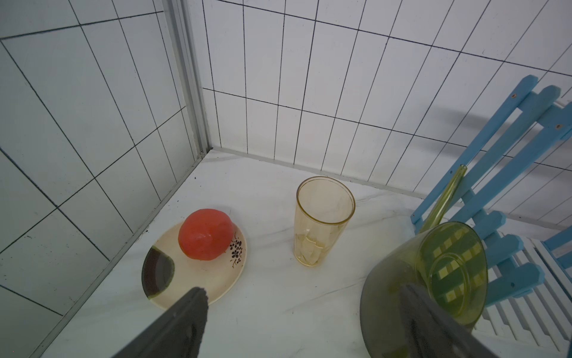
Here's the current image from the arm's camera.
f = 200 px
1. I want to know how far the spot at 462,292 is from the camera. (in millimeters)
It's about 227 millimeters away.
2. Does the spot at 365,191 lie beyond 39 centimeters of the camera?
Yes
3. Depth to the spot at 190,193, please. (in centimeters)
Depth: 42.5 centimeters.
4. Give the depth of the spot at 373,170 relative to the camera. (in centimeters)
That's 52.2 centimeters.
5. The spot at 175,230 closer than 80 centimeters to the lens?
Yes
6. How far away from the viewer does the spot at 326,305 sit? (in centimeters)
Roughly 31.1 centimeters.
